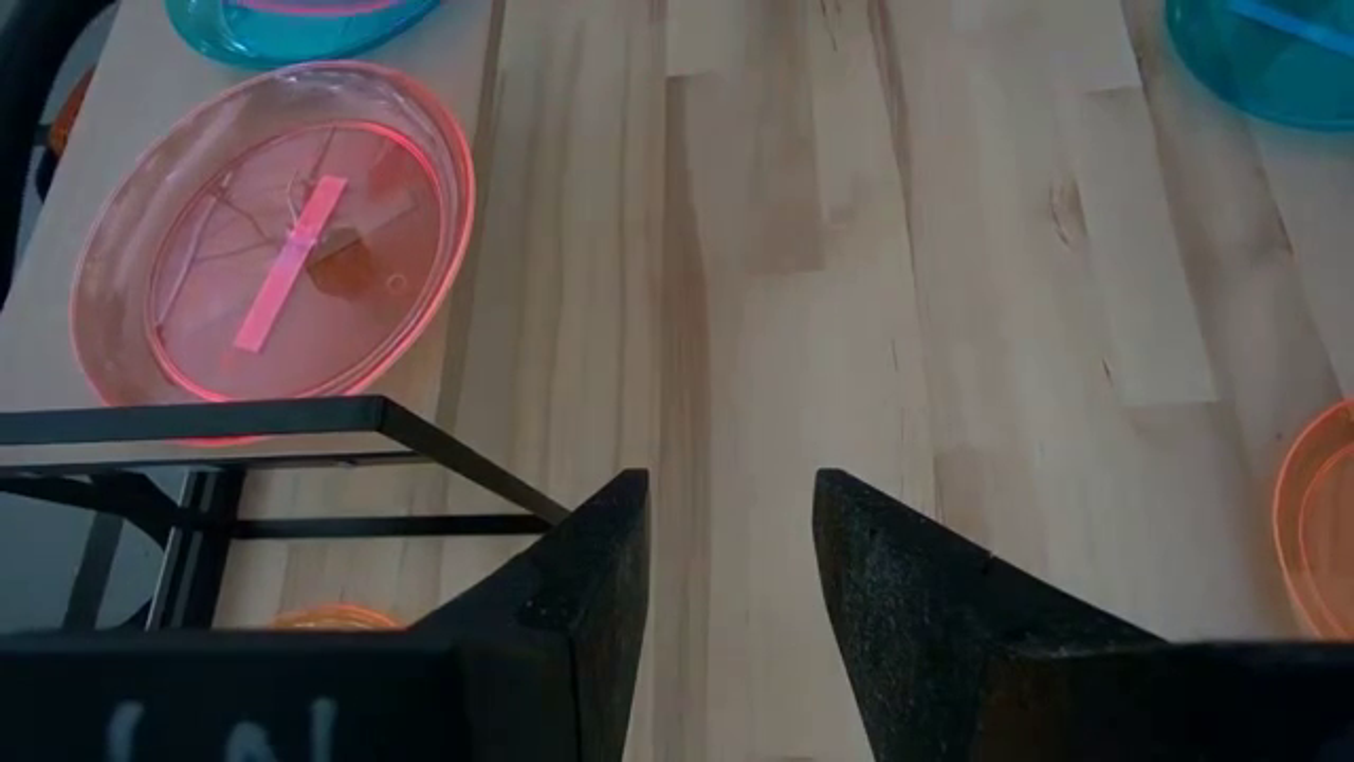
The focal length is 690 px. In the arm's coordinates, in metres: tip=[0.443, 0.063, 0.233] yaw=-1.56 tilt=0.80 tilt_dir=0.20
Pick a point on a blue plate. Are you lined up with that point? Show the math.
Blue plate: pixel (250, 32)
Going straight down, the gripper lands at: (801, 637)
Offset right in the image ~ -0.209 m
Offset up in the image ~ 0.230 m
Image right, in the arm's axes = (cos(yaw), sin(yaw)) = (cos(-1.56), sin(-1.56)) = (0.011, -1.000)
Image up, in the arm's axes = (-sin(yaw), cos(yaw)) = (1.000, 0.011)
Move = offset right * image right + offset up * image up = -0.209 * (0.011, -1.000) + 0.230 * (1.000, 0.011) = (0.228, 0.212) m
Goal = tip + move = (0.443, 0.063) + (0.228, 0.212) = (0.671, 0.275) m
Length of the move = sqrt(0.228**2 + 0.212**2) = 0.311 m
Lined up (within 0.02 m)? 0.311 >= 0.02, so no
